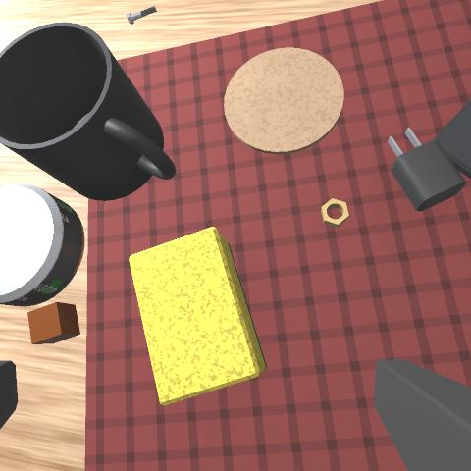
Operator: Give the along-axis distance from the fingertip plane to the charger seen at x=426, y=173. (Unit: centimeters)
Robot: 13.3 cm
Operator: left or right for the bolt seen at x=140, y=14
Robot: left
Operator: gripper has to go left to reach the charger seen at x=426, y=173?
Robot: no
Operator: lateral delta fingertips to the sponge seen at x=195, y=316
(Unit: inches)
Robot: 0.4 in to the left
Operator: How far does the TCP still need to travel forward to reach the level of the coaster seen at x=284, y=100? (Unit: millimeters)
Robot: 193 mm
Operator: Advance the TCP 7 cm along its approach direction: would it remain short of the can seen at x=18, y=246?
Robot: yes
